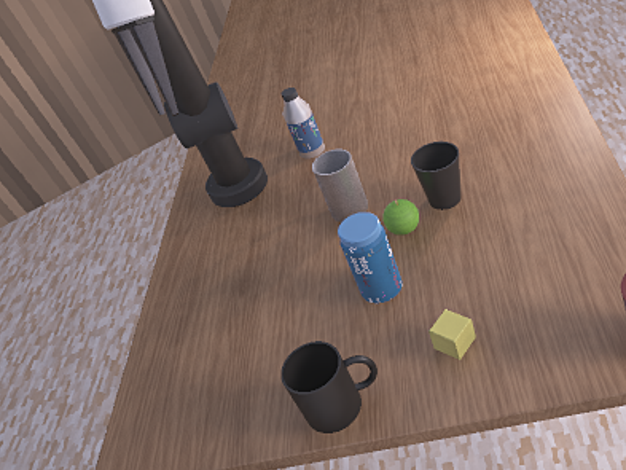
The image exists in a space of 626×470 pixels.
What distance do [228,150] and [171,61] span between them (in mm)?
210

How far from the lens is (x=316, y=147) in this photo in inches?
52.38

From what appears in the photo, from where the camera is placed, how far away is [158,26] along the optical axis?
3.463 ft

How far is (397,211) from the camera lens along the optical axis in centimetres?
105.0

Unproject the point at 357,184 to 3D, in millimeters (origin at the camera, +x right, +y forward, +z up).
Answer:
(78, 1125, 89)

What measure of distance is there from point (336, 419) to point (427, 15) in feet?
3.872

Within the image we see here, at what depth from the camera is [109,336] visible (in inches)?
98.41

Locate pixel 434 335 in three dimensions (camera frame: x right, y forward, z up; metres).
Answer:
(0.165, 0.864, -0.137)

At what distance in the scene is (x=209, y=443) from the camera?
0.908 meters

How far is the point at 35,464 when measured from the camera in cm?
216.4

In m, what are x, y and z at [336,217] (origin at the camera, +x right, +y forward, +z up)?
(0.044, 1.160, 0.032)

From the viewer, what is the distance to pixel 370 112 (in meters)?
1.400

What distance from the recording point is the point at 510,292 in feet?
3.016

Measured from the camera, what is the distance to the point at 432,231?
1.066 m

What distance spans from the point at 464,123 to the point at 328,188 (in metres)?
0.341
